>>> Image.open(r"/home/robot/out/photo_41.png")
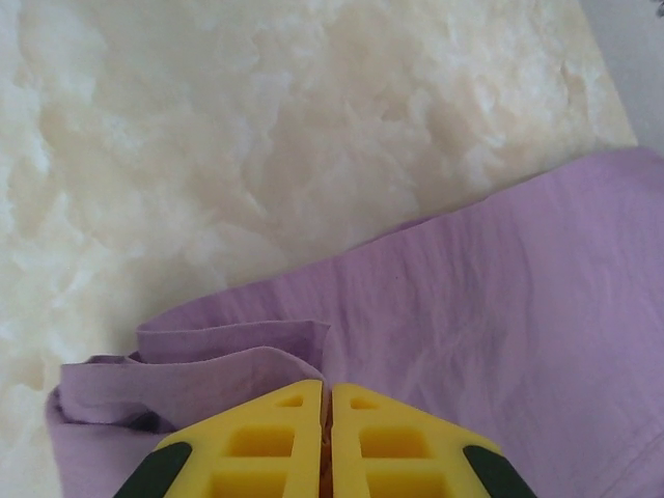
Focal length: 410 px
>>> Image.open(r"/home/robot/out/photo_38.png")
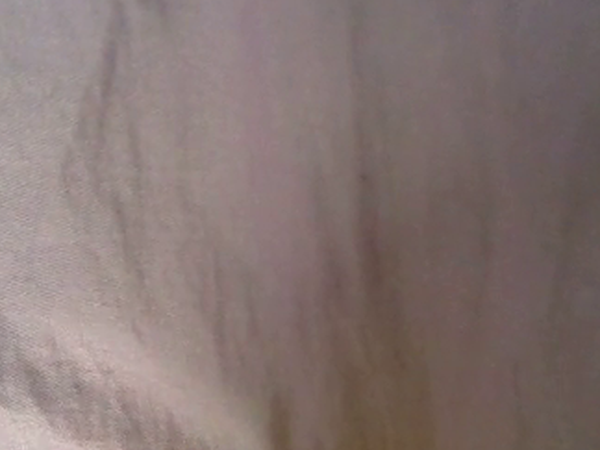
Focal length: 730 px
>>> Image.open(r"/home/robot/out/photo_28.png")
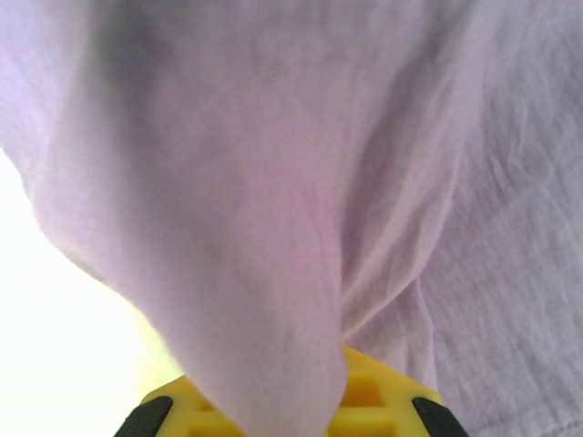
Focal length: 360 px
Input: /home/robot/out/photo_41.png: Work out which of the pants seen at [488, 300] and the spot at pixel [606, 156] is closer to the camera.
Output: The pants seen at [488, 300]
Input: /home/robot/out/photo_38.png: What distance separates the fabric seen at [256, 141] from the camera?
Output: 7.3cm
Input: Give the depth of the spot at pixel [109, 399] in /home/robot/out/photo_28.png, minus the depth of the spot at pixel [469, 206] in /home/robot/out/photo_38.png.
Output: 2.6cm
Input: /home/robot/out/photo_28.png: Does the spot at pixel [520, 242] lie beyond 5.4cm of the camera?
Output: Yes
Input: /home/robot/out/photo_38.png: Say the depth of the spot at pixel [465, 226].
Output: 6.8cm
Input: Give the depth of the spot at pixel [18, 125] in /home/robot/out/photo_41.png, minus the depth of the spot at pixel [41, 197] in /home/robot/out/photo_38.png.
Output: 6.6cm
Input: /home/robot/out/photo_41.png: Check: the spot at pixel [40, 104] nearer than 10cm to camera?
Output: No
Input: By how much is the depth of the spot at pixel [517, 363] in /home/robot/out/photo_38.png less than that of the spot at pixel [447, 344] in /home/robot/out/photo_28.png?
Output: 4.8cm
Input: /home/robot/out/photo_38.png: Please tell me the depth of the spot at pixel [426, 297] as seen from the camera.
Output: 7.2cm
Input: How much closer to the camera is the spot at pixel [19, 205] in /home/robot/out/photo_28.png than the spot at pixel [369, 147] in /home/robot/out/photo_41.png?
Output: 14.1cm
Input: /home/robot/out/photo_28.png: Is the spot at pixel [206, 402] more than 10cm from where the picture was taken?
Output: No
